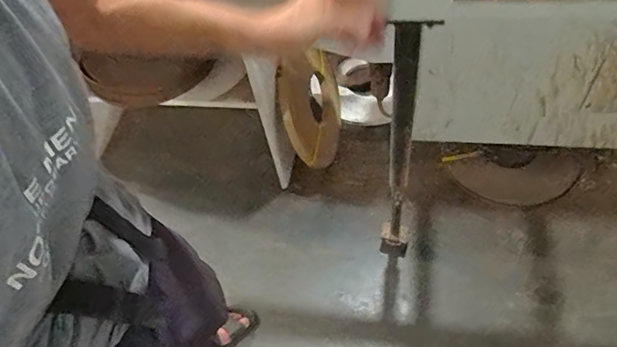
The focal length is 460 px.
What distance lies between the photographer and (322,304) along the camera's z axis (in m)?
1.288

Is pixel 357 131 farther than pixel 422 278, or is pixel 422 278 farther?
pixel 357 131

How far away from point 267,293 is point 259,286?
0.035 meters

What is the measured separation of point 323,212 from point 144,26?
107.0cm

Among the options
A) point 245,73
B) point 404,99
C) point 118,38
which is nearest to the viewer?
point 118,38

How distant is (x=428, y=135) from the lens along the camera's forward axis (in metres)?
1.352

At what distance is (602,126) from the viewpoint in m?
1.208

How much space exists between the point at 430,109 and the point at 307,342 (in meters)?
0.709

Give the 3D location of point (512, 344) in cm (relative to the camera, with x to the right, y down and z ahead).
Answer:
(52.4, 43.9, 118.6)

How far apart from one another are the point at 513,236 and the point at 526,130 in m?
0.313

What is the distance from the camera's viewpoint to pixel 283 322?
126.0 centimetres

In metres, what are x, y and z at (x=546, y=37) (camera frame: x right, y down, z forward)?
(0.570, -0.325, 1.105)

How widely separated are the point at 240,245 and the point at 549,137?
0.959 m

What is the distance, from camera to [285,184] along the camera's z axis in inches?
60.53

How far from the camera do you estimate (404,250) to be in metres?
1.313

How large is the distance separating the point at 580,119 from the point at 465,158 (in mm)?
357

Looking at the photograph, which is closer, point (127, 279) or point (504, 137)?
point (127, 279)

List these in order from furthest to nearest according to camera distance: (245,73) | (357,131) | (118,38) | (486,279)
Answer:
(357,131), (486,279), (245,73), (118,38)

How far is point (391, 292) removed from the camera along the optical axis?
1.289m

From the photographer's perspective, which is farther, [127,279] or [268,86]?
[268,86]

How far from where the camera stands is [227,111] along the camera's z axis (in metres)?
1.581

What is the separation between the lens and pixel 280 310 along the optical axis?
4.214 feet

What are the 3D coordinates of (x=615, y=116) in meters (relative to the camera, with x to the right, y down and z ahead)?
(0.778, -0.145, 1.168)
